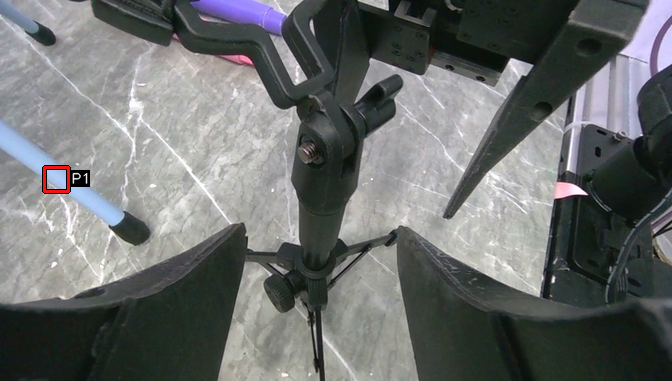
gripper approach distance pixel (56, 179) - 66 mm
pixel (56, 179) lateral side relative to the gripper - Left
